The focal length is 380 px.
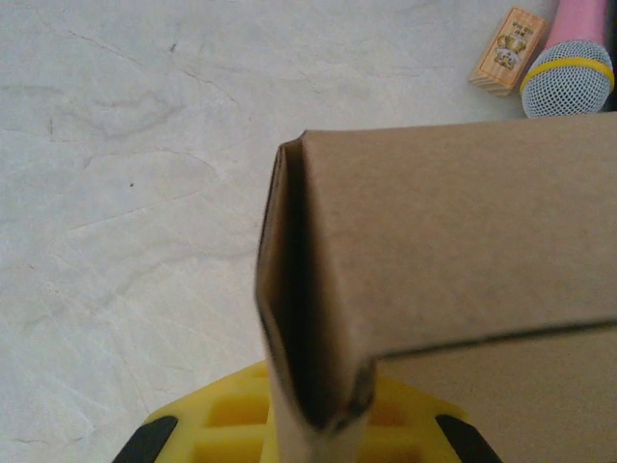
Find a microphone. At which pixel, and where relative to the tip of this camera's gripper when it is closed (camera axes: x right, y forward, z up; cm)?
(569, 72), offset (16.6, 14.2, 13.5)

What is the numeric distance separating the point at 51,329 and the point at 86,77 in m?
0.196

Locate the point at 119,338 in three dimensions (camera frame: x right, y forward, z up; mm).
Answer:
(-134, 274, -77)

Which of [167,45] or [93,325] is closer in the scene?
[93,325]

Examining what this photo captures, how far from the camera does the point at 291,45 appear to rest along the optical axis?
0.294 metres

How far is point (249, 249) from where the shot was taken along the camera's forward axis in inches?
10.96

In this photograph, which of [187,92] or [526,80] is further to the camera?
[187,92]

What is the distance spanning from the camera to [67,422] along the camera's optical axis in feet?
0.883

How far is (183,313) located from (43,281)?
0.110 meters

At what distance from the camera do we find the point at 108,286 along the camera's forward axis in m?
0.278

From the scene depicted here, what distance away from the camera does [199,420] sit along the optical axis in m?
0.062

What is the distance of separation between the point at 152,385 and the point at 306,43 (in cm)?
28.0

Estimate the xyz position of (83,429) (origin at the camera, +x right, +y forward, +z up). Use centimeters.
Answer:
(-15.7, 26.8, -14.1)

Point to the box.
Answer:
(463, 241)

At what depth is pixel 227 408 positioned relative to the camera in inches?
2.77

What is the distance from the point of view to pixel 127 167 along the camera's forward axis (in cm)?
28.8

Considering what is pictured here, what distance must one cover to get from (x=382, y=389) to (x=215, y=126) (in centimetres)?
25.6

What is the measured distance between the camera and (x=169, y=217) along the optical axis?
282 mm
